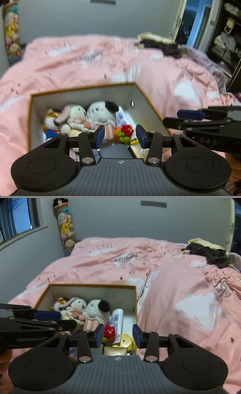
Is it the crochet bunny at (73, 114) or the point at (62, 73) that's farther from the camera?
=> the point at (62, 73)
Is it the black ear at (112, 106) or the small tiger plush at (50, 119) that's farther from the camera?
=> the black ear
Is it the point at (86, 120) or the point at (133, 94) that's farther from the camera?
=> the point at (133, 94)
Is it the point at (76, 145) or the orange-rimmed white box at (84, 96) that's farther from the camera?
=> the orange-rimmed white box at (84, 96)
